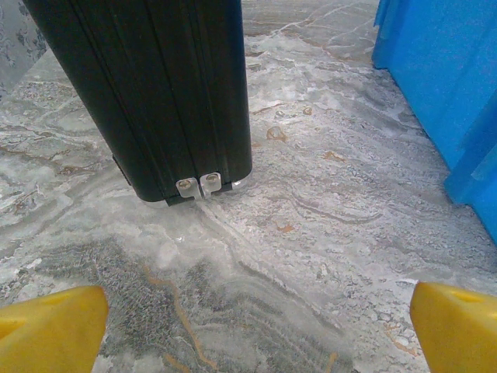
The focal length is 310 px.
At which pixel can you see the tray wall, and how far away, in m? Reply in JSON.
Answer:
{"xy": [443, 86], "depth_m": 0.180}

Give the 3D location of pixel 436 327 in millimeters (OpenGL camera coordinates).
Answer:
(49, -37, -80)

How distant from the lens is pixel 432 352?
0.082 metres

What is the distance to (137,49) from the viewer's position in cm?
9.8

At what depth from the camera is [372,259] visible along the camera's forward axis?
0.157m

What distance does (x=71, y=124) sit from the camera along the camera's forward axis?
0.766ft

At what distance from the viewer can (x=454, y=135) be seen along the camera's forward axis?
0.176 meters

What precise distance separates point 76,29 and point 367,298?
0.157 metres

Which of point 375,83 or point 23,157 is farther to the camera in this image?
point 375,83

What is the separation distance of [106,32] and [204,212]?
0.357ft

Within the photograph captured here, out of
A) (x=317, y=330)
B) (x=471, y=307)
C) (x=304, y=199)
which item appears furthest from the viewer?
(x=304, y=199)

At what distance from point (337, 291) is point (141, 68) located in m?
0.129

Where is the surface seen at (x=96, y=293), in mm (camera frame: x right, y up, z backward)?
(-46, -31, -89)

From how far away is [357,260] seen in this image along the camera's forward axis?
157 millimetres

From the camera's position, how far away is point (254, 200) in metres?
0.182

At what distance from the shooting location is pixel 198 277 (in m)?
0.156

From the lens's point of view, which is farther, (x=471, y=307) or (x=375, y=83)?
(x=375, y=83)

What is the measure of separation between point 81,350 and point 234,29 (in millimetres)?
110
